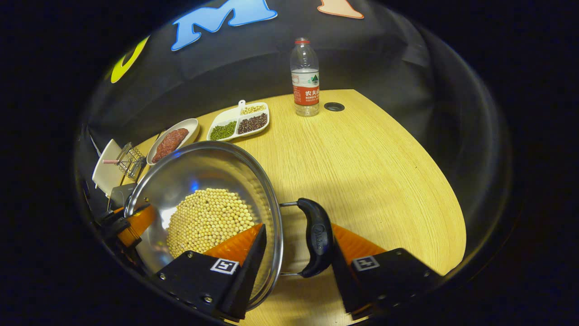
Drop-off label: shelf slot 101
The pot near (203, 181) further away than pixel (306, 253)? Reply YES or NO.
YES
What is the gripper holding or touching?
A metal pan's black handle
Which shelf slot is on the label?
Slot 101
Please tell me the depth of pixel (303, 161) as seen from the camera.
It's about 9.4 in away.
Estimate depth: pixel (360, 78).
I'd estimate 14.8 in.
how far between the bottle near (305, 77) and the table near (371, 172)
Roughly 9.4 in in a straight line.
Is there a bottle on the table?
Yes, a clear bottle stands on the table.
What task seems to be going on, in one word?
Cooking
